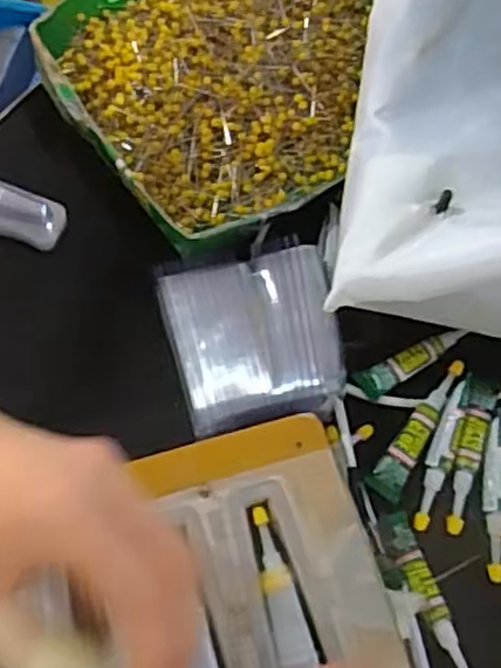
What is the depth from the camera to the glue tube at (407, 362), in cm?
43.4
